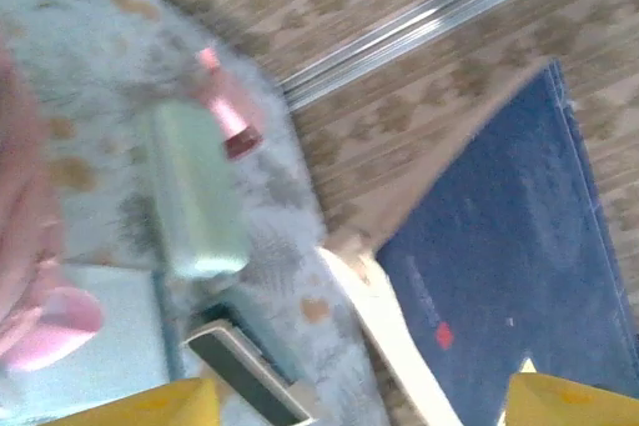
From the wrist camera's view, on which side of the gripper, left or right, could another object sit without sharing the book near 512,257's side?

left

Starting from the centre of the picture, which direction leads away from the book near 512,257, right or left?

left

